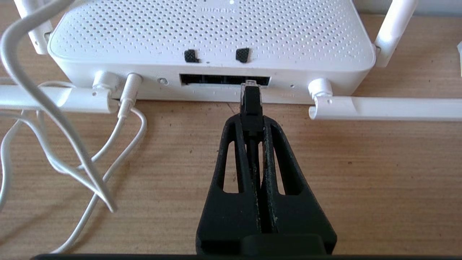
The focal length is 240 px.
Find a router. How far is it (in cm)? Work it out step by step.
Position in the image: (199, 45)
Edge pixels: (48, 52), (375, 52)
Span in the image = 375 − 48 = 327 px
Actual span ≈ 19.6 cm
Distance = focal length × actual span / span in the image = 240 × 19.6 / 327 = 14.4 cm
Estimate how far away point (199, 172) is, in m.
0.137
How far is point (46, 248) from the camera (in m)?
0.115
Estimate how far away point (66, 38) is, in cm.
13.7
